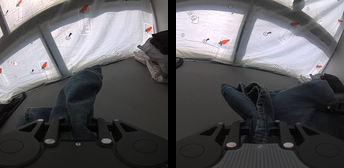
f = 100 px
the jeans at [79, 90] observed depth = 5 inches
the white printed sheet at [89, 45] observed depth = 24 inches
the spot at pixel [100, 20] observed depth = 20 inches
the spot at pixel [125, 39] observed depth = 24 inches
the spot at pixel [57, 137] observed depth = 2 inches
